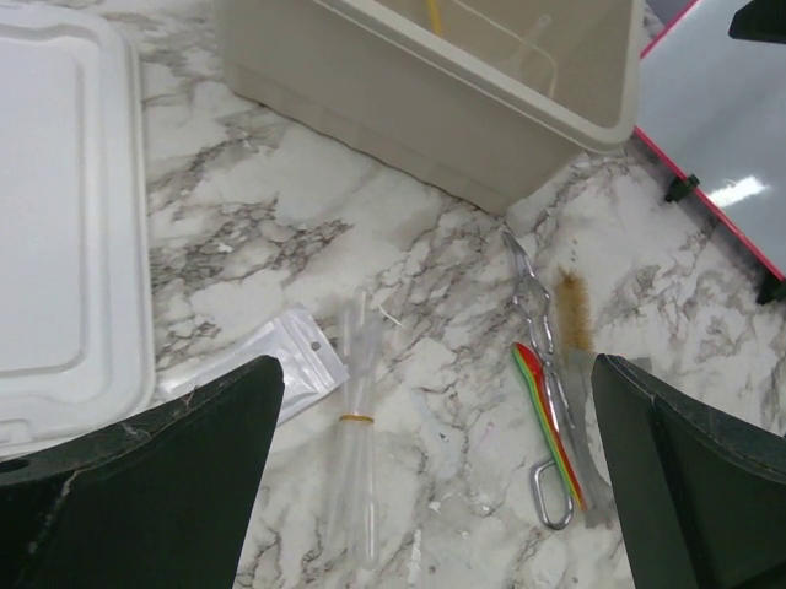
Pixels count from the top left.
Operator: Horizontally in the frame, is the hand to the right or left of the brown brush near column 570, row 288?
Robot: Left.
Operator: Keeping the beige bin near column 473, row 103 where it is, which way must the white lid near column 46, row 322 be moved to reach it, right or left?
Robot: Right.
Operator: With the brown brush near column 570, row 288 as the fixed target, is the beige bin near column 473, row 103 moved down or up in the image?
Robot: Down.
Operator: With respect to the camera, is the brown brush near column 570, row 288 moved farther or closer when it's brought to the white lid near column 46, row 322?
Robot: Closer.
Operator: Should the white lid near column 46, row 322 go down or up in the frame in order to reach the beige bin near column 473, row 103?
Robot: Up.
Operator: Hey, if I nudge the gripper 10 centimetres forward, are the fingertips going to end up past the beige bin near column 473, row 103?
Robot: No.
